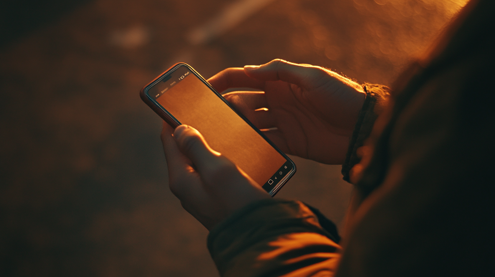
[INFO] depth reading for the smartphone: 27.3 cm
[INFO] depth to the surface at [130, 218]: 38.7 cm
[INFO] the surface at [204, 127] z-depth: 27.1 cm
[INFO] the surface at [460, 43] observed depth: 10.6 cm
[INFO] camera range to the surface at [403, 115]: 11.5 cm
